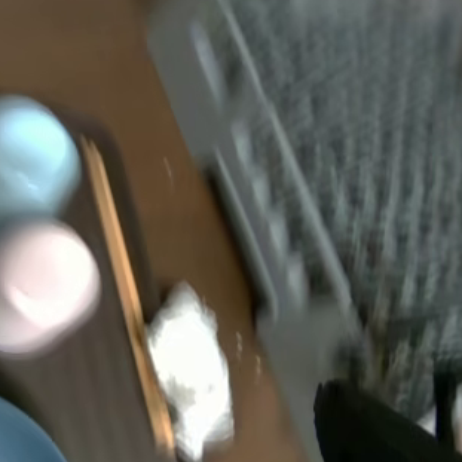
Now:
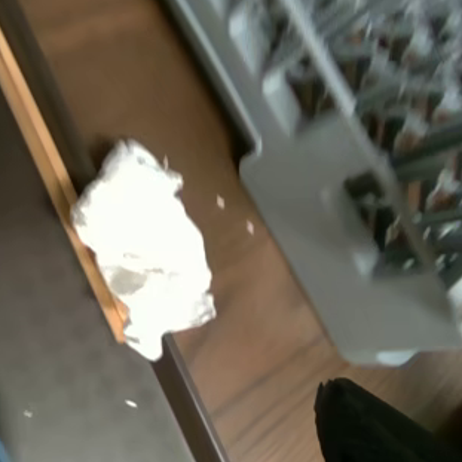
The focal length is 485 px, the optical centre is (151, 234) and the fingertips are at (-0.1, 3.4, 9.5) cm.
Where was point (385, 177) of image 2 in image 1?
[366, 352]
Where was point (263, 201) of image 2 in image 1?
[272, 351]
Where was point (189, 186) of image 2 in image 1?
[220, 327]
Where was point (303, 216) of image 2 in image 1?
[302, 368]
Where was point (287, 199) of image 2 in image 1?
[291, 354]
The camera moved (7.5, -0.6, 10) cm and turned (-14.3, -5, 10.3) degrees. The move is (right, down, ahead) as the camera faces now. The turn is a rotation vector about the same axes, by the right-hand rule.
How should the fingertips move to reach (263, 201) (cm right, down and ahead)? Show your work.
In image 1: (272, 351)
Lens distortion: small
Corrected for the turn = (272, 351) rotated by (14.3, 5, -10.3) degrees = (323, 203)
Shift in x = 323 - 263 = 60 px
Pixels from centre = 323 - 151 = 172 px
Depth = (focal length · move right - pixels from centre · move ahead) / shift = (485 · 7.5 - 172 · 10) / 60 = (3637.5 - 1720) / 60 = 1917.5 / 60 = 32.0 cm
Right of the camera = (x - centre x) · depth / focal length = (263 - 151) · 32.0 / 485 = 7.4 cm
Down from the camera = (y - centre y) · depth / focal length = (201 - 234) · 32.0 / 485 = -2.2 cm
Offset = (right, down, depth) - fingertips = (7.4, -2.2, 32.0) - (-0.1, 3.4, 9.5) = (7.5, -5.6, 22.5) cm
Would closing now pinch that exact spot? no
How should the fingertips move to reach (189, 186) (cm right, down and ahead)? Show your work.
In image 1: (220, 327)
Lens distortion: small
Corrected for the turn = (220, 327) rotated by (14.3, 5, -10.3) degrees = (267, 188)
Shift in x = 267 - 189 = 78 px
Pixels from centre = 267 - 151 = 116 px
Depth = (focal length · move right - pixels from centre · move ahead) / shift = (485 · 7.5 - 116 · 10) / 78 = (3637.5 - 1160) / 78 = 2477.5 / 78 = 31.8 cm
Right of the camera = (x - centre x) · depth / focal length = (189 - 151) · 31.8 / 485 = 2.5 cm
Down from the camera = (y - centre y) · depth / focal length = (186 - 234) · 31.8 / 485 = -3.1 cm
Offset = (right, down, depth) - fingertips = (2.5, -3.1, 31.8) - (-0.1, 3.4, 9.5) = (2.6, -6.5, 22.3) cm
Would closing now pinch that exact spot? no
